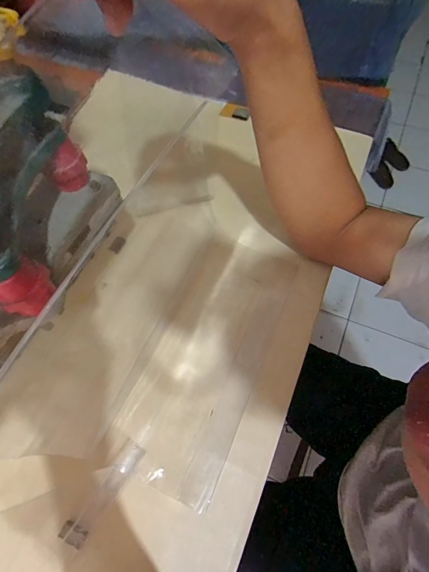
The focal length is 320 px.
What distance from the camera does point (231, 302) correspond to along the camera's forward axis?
1.237 feet

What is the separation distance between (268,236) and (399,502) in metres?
0.383

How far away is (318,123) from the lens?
262 millimetres

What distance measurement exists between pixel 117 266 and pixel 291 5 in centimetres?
30.7

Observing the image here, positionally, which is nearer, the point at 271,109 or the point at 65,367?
the point at 271,109

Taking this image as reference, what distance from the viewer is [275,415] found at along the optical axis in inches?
12.67

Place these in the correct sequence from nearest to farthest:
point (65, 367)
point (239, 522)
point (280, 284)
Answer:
point (239, 522), point (65, 367), point (280, 284)

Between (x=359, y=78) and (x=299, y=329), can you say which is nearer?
(x=299, y=329)

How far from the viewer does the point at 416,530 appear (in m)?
0.390

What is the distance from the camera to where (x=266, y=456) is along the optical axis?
30.6 centimetres

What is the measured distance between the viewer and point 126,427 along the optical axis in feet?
1.042

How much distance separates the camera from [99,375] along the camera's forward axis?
345 millimetres

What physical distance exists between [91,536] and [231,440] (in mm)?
143

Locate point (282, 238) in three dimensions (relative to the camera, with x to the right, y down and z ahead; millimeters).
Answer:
(87, -60, 411)

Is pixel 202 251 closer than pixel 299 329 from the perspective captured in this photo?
No

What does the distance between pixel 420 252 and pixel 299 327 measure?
0.463 feet

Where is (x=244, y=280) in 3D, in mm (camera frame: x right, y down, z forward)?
(37, -7, 392)

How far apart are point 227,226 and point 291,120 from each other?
18.3cm

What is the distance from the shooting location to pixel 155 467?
29.9cm

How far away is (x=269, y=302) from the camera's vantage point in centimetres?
37.8

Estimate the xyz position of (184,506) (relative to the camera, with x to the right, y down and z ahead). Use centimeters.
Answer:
(-2.6, 19.4, 28.5)

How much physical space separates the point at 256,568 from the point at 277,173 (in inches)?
22.03

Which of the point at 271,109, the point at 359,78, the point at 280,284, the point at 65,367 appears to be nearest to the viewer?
the point at 271,109
